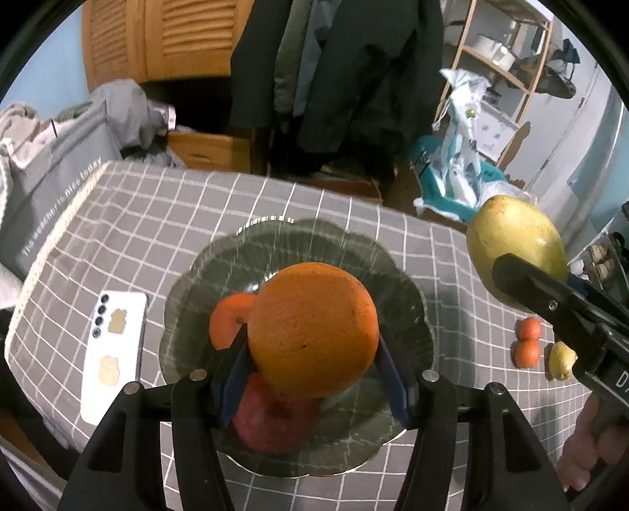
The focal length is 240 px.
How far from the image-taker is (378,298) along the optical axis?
0.800ft

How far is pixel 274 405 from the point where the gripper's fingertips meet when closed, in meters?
0.067

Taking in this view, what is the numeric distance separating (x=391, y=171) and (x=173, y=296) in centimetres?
66.7

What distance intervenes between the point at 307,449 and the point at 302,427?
5.9 centimetres

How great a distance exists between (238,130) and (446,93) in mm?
621

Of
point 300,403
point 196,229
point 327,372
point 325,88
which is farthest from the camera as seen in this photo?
point 325,88

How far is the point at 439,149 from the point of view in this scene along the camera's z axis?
19.96 inches

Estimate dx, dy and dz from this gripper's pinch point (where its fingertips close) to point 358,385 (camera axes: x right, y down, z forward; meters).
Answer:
(0.045, 0.083, 0.083)

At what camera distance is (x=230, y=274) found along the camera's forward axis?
0.864 ft

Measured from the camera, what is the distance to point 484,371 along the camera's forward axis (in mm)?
229

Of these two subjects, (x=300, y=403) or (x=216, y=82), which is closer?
(x=300, y=403)

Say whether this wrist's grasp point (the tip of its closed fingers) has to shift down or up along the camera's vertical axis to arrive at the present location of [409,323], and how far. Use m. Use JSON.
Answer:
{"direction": "down", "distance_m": 0.020}

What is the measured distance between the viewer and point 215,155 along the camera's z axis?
678mm

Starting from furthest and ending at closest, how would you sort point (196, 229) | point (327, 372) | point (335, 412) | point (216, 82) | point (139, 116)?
1. point (216, 82)
2. point (139, 116)
3. point (196, 229)
4. point (335, 412)
5. point (327, 372)

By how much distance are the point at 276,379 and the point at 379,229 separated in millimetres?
258

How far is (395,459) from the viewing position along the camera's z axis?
0.166 m

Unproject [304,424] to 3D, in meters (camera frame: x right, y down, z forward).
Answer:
(-0.006, 0.113, 0.145)

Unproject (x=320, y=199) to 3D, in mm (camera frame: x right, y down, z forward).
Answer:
(10, -88, 314)

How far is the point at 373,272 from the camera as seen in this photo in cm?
24.7

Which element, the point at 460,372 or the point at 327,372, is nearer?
the point at 327,372

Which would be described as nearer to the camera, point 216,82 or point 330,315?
point 330,315

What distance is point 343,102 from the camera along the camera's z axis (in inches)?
15.40

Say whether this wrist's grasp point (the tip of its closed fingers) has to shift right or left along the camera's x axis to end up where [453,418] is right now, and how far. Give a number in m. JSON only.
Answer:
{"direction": "right", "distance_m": 0.041}

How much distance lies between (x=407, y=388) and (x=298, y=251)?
0.226 meters

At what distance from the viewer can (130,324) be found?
19.9 centimetres

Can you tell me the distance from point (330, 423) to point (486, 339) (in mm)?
233

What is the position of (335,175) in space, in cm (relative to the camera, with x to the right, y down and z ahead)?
(7.4, -30.0, 76.7)
